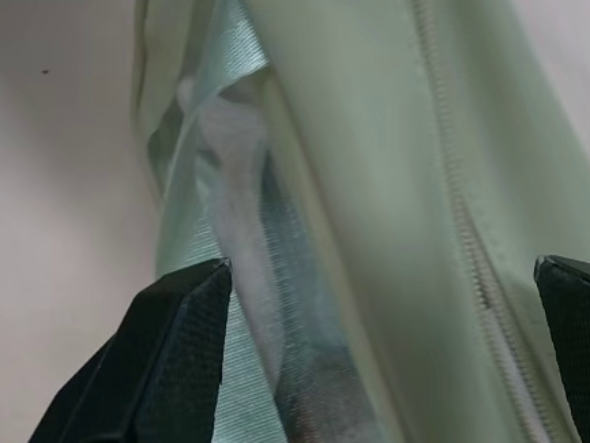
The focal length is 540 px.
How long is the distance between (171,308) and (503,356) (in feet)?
0.187

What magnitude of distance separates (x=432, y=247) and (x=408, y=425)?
0.093ft

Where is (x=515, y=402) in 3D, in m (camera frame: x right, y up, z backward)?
(0.038, -0.032, -0.091)

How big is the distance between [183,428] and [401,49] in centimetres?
7.1

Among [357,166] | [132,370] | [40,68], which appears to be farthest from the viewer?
[40,68]

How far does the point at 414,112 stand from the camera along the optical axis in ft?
0.302

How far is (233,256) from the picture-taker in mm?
115

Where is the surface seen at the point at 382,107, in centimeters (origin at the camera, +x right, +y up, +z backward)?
(1.5, 1.9, -9.0)

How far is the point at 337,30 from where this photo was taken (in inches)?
3.65

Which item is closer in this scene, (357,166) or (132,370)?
(132,370)

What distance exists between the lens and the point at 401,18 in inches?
3.80

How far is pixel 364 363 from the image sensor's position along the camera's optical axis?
87 millimetres

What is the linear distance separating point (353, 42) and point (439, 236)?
0.036 metres

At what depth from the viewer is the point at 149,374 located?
0.067 meters

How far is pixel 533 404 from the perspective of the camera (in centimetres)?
9.2

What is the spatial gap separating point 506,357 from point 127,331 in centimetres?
6.3

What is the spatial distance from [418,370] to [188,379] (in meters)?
0.035

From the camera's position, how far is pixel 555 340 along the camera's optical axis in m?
0.087

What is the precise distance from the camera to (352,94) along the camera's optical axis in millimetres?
90

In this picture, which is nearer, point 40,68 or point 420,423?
point 420,423

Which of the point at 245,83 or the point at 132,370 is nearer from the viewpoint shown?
the point at 132,370

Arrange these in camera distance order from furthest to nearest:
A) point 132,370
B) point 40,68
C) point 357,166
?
point 40,68 > point 357,166 > point 132,370

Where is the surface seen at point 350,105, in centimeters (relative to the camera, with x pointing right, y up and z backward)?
(0.9, 1.9, -9.0)
